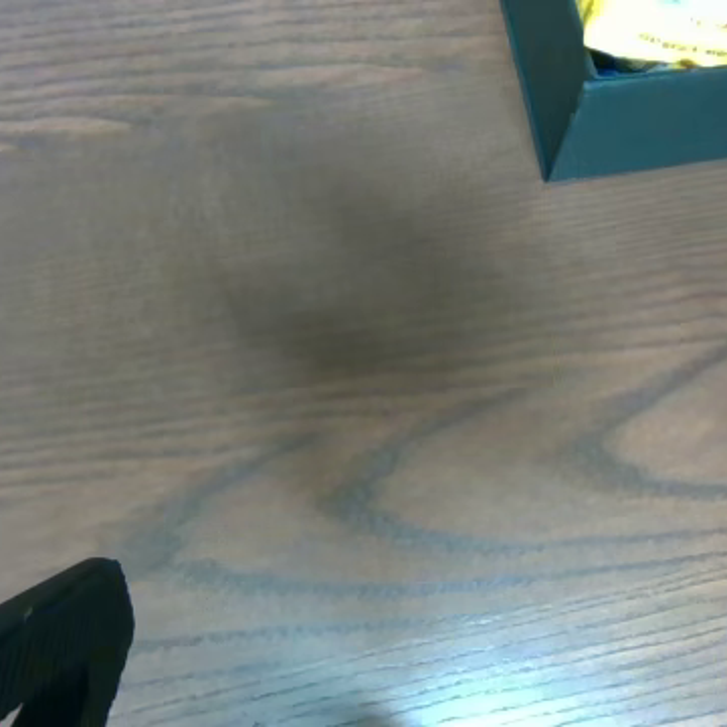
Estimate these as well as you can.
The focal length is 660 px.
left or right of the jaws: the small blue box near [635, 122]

Right

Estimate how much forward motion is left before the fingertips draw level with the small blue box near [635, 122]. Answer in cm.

Approx. 24 centimetres

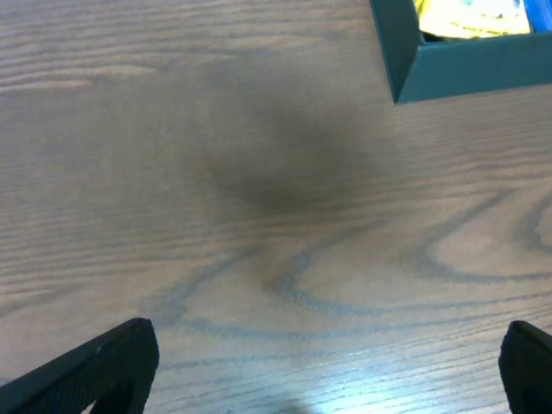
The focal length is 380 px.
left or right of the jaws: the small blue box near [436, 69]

Right

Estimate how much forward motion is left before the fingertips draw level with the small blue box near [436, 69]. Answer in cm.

Approx. 24 centimetres

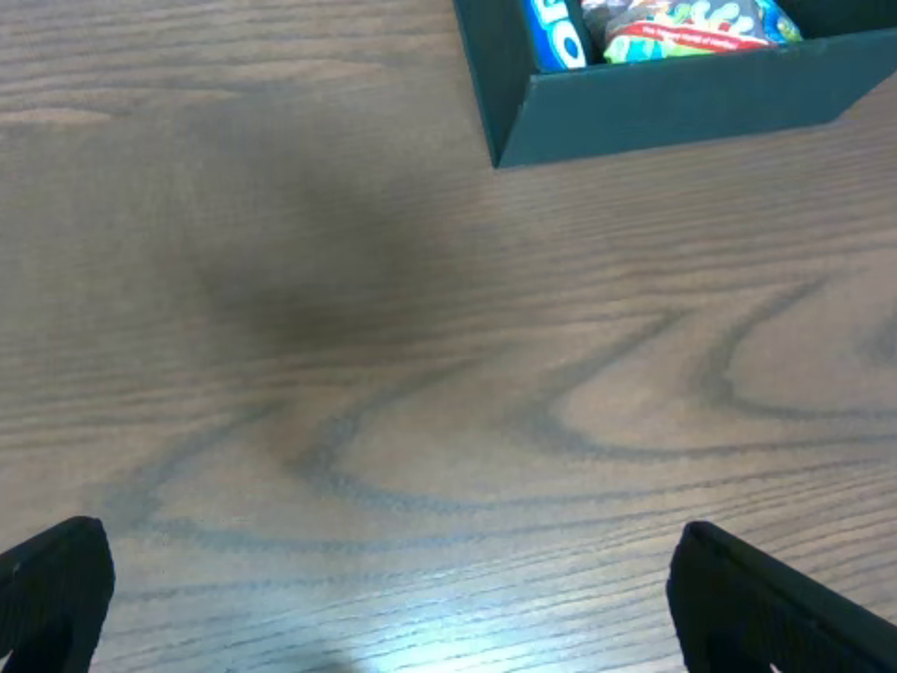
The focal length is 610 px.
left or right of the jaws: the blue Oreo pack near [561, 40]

Right

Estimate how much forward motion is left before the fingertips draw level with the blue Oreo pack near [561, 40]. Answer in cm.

Approx. 27 centimetres

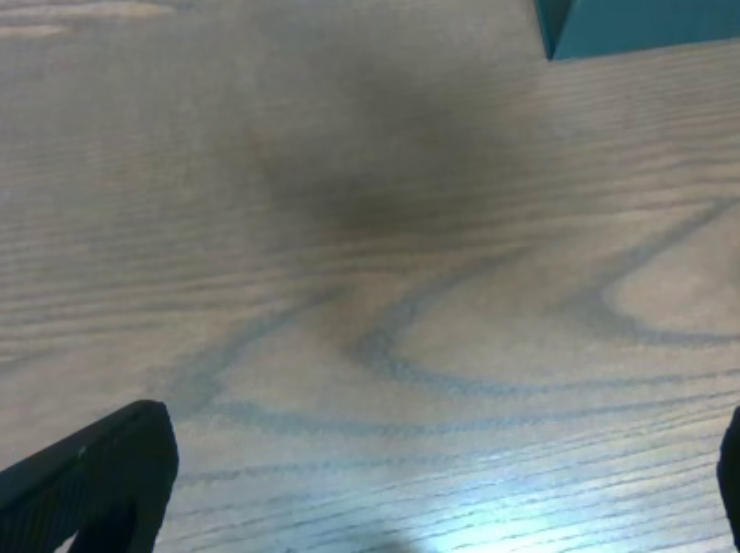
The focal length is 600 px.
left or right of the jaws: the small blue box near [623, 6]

Right

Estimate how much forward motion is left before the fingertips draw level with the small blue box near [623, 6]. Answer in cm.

Approx. 24 centimetres

